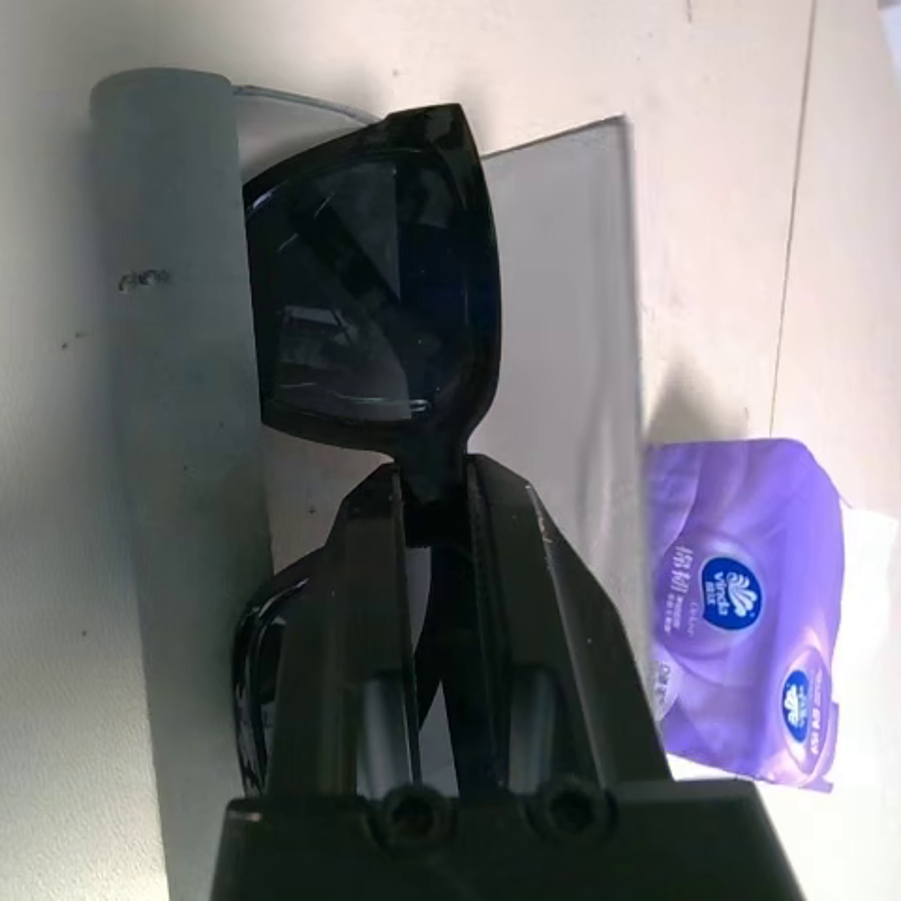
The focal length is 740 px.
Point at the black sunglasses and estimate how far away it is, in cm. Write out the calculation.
Location: (366, 310)
Endpoints: (362, 127), (389, 452)
Span in pixels = √((389 − 362)² + (452 − 127)²) = 326 px
Physical span ≈ 6.0 cm
Depth = focal length × physical span / span in pixels = 740 × 6.0 / 326 = 13.6 cm
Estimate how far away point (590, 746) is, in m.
0.073
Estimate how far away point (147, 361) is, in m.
0.134
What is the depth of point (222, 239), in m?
0.134
